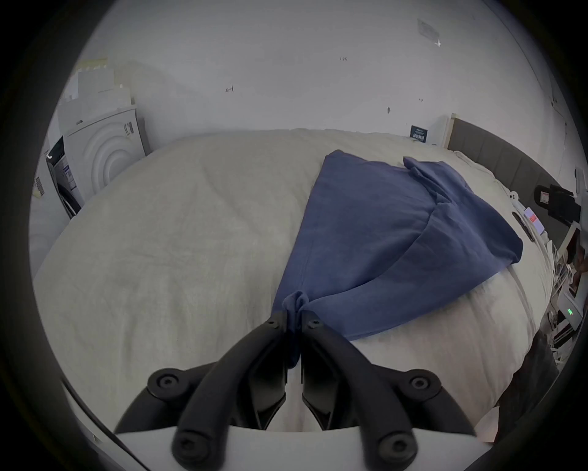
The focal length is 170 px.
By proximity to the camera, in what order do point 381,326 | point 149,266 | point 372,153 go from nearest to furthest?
point 381,326 → point 149,266 → point 372,153

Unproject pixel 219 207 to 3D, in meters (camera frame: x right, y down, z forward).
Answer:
(-0.115, -0.044, 0.248)

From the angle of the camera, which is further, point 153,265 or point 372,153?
point 372,153

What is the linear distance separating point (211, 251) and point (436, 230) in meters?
0.314

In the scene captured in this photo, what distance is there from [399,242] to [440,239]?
7.7 centimetres

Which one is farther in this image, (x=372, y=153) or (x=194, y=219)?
(x=372, y=153)

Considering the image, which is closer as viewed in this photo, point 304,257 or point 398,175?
point 304,257

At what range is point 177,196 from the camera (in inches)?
10.92

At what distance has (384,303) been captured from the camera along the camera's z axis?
0.149 meters

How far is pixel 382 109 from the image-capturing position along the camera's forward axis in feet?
2.703

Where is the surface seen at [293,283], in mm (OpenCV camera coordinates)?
(-1, 45, 160)

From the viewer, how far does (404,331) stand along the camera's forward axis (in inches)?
5.38

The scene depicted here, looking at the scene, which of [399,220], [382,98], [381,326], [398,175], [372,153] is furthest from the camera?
[382,98]

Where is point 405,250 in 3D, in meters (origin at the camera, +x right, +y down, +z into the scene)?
(0.144, 0.018, 0.196)

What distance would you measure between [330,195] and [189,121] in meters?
1.062

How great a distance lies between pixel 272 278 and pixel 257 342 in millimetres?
99

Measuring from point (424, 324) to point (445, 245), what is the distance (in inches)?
4.80

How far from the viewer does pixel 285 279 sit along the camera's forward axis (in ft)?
0.535

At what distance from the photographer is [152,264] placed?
0.170 meters

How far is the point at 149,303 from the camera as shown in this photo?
5.28 inches

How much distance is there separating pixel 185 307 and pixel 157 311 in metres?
0.035

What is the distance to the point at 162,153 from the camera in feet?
1.888

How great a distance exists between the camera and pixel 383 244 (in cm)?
19.8
